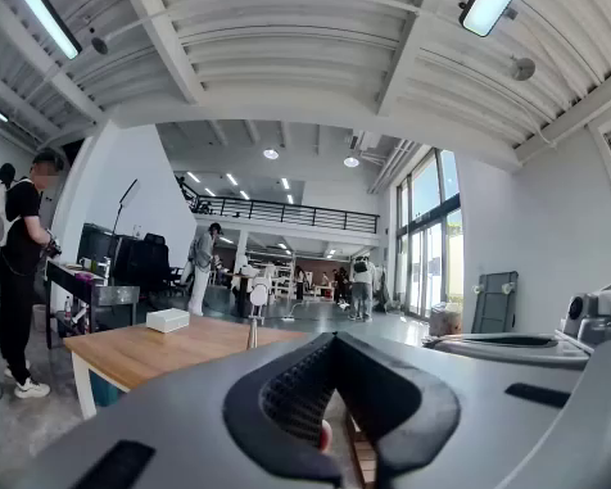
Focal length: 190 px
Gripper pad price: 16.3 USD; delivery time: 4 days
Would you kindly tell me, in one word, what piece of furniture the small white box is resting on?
Table
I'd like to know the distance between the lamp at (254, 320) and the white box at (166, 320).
0.63 m
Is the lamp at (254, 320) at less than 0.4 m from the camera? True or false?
false
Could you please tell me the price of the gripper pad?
The gripper pad costs 16.3 USD.
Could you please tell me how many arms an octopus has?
An octopus has eight arms.
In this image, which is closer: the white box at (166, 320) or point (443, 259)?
The closer one is the white box at (166, 320).
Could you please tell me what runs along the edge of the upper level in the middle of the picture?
It is a black railing.
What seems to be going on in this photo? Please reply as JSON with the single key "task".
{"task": "people standing and moving around in a large indoor workspace"}
